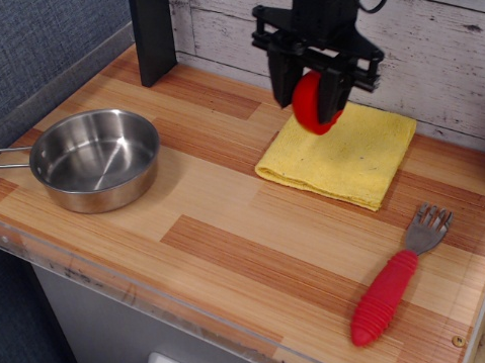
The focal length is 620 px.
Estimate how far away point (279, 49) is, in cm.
43.4
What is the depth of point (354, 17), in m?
0.434
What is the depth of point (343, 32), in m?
0.422
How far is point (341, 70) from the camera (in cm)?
41.6
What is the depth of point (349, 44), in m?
0.412
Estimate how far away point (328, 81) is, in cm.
42.3
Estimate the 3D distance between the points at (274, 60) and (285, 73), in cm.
1.4
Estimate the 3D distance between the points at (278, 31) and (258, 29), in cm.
1.6
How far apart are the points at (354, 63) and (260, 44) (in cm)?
7.4
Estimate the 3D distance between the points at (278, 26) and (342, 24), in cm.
4.4
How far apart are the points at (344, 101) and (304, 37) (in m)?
0.065
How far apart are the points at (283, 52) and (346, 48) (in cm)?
4.9
